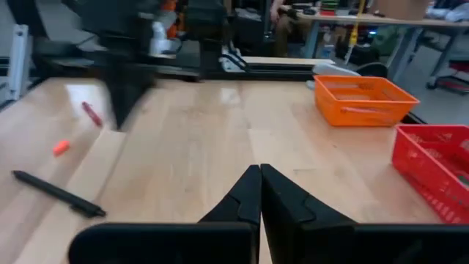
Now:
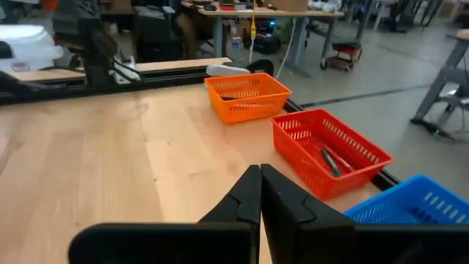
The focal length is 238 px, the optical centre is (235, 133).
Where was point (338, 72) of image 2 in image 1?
[452, 94]
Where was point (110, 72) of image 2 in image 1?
[220, 60]
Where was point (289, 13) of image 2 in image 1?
[400, 21]
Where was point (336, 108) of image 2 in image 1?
hidden
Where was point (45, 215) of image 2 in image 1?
[161, 175]
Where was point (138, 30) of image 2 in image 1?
[235, 30]
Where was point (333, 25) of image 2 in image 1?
[455, 38]
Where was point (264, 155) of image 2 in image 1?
[377, 166]
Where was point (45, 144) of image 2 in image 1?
[163, 114]
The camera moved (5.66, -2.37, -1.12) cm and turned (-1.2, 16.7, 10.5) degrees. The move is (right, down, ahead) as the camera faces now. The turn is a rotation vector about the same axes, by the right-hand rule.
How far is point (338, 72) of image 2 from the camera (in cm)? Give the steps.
Same point in image 1: (452, 94)
Lens distortion: small
Without the rotation = (452, 94) rotated by (1.2, -16.7, -10.5) degrees = (342, 70)
Shift in x = 342 - 338 = 4 px, too small to triangulate
Depth: about 331.3 cm
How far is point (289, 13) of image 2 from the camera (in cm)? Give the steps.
Same point in image 1: (400, 21)
Lens distortion: small
Without the rotation = (400, 21) rotated by (1.2, -16.7, -10.5) degrees = (294, 10)
Shift in x = 294 - 289 = 5 px, too small to triangulate
Depth: about 243.9 cm
